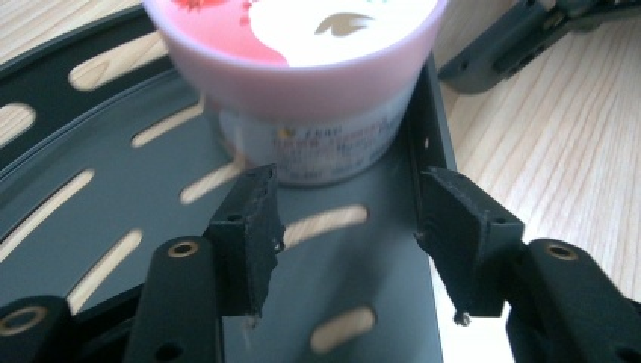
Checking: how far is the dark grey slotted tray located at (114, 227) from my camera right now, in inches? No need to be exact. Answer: 5 in
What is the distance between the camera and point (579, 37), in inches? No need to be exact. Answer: 7 in
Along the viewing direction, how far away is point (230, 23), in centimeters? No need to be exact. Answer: 9 cm
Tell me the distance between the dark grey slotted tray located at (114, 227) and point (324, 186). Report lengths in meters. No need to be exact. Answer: 0.09 m
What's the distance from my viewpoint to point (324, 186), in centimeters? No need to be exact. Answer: 14 cm
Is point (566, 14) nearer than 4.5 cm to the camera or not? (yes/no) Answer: No
